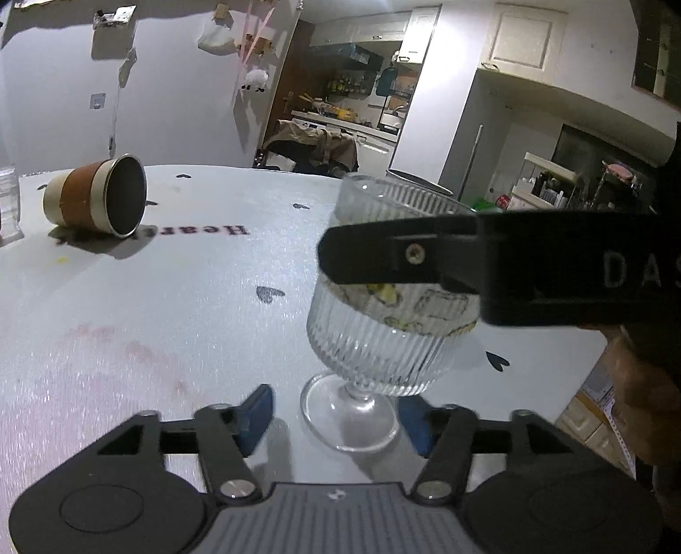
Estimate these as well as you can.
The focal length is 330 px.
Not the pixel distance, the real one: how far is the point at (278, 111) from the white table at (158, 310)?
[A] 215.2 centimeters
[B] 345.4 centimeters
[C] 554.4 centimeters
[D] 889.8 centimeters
B
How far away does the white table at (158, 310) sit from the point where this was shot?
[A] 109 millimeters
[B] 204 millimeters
B
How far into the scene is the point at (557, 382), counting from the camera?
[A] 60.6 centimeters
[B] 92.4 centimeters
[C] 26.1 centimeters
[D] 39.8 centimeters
C
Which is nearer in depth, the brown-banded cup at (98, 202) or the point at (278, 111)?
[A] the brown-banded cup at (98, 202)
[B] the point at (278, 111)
A
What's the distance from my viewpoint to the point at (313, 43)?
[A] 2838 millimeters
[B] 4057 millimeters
A
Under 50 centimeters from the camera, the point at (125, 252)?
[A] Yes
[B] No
A
